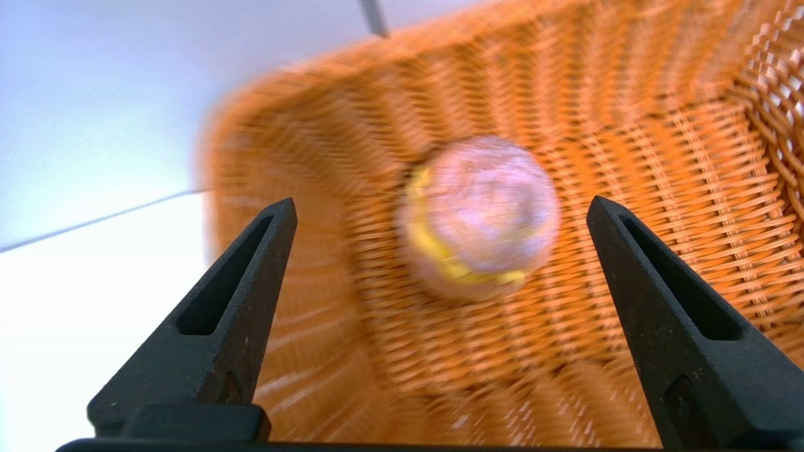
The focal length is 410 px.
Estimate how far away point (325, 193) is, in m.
0.224
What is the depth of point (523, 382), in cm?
20.4
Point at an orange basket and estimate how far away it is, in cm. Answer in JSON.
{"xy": [643, 90], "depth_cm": 21.2}
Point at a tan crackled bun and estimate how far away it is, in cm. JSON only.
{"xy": [478, 214], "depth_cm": 16.9}
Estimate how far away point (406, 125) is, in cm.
21.0
